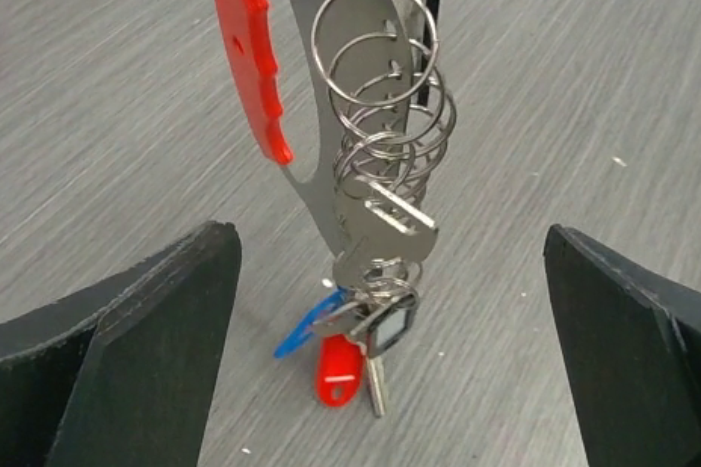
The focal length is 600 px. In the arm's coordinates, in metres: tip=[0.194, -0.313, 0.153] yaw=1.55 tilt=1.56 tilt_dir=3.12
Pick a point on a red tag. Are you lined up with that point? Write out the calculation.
Red tag: at (342, 357)
Spot straight below the gripper: (389, 264)
Gap right in the image ≈ -0.013 m
Gap up in the image ≈ 0.014 m (as if seen from straight overhead; perspective puts the point's pixel below the landing spot)
Image right, in the arm's axes = (cos(yaw), sin(yaw)) = (cos(1.55), sin(1.55)) = (0.021, 1.000)
Image up, in the arm's axes = (-sin(yaw), cos(yaw)) = (-1.000, 0.021)
Move = gap right × image right + gap up × image up = -0.013 × (0.021, 1.000) + 0.014 × (-1.000, 0.021) = (-0.014, -0.013) m
Target = tip + move = (0.194, -0.313) + (-0.014, -0.013) = (0.180, -0.326) m
Distance to move = √((-0.014)² + (-0.013)²) = 0.019 m
Lined up (within 0.02 m)? 0.019 < 0.02, so yes
